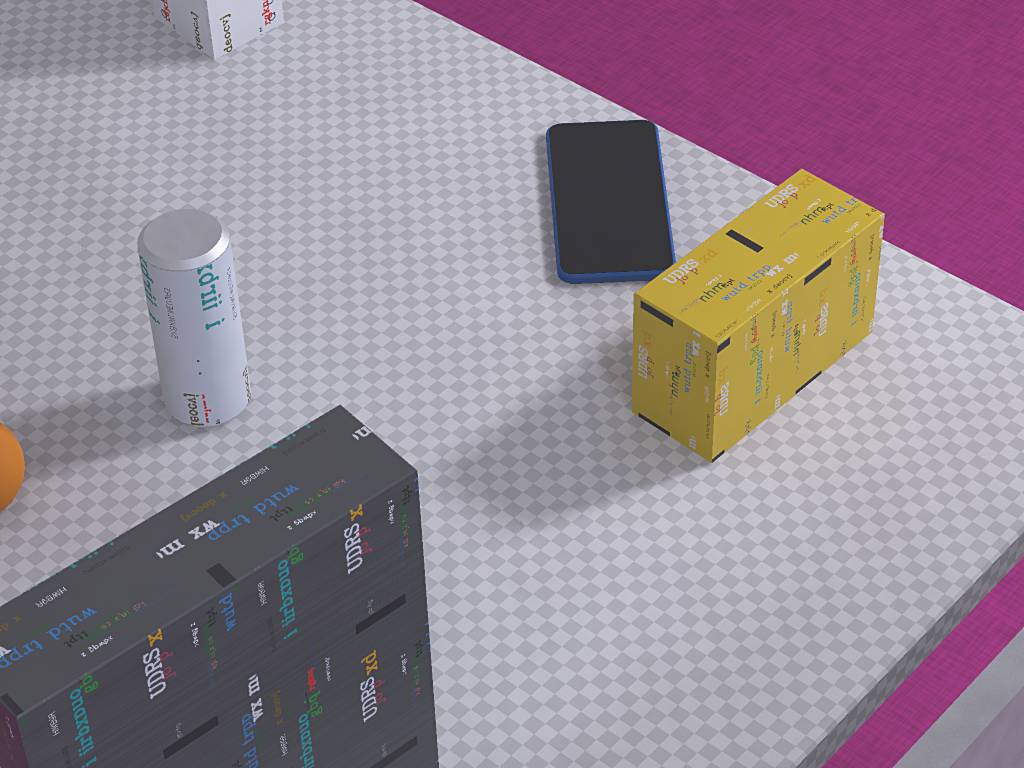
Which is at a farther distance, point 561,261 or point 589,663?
point 561,261

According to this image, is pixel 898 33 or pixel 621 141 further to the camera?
pixel 898 33

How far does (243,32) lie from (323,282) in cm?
26.5

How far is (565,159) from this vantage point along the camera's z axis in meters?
1.663

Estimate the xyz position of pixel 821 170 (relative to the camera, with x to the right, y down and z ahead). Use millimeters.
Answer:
(390, -269, 3138)

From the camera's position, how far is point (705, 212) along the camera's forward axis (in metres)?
1.633

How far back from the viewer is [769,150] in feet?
10.397

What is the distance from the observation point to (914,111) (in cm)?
321.9

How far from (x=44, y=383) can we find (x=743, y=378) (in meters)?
0.431

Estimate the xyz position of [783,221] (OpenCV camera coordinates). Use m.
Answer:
(0.161, -0.096, 1.475)

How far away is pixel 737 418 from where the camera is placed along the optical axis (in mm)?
1465

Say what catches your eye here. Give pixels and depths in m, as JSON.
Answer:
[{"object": "box", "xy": [755, 313], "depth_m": 1.419}, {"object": "phone", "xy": [609, 202], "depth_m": 1.630}]

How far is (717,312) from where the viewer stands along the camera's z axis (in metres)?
1.420

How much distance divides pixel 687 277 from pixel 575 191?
216 millimetres

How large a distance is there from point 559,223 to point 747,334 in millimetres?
232

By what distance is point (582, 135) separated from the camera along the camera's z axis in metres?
1.680

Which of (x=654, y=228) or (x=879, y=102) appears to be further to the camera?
(x=879, y=102)

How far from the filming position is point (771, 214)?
58.26 inches
